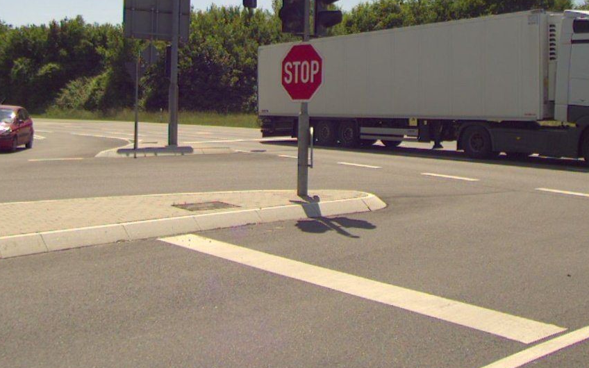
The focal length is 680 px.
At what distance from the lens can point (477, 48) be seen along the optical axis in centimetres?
2014

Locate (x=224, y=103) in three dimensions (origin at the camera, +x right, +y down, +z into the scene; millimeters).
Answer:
(-6217, -6761, 59297)

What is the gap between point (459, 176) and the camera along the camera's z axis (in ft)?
47.7

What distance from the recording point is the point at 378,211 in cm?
979

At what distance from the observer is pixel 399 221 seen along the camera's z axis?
8993 millimetres

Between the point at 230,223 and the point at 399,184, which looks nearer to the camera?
the point at 230,223

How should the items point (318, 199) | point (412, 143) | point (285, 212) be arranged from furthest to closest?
point (412, 143)
point (318, 199)
point (285, 212)

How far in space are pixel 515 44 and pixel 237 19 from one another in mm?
48250

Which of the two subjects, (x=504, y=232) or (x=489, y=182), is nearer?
(x=504, y=232)

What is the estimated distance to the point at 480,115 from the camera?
20.5m

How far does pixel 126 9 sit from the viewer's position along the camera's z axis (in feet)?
74.8

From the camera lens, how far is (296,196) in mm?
10163

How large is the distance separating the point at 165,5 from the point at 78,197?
15801mm

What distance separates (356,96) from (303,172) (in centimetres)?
1041

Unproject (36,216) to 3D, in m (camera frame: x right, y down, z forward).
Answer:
(-2.98, 0.37, 7.73)

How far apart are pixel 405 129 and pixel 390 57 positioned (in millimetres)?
2389

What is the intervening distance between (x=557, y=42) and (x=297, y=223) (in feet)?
41.0

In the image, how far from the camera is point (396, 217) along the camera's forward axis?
9387 millimetres

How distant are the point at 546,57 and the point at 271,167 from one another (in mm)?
8281

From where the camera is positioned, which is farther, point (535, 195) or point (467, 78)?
point (467, 78)

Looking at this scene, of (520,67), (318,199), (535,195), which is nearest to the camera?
(318,199)

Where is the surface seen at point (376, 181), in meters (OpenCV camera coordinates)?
(1.55, -0.07, 13.41)

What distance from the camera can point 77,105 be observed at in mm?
69811
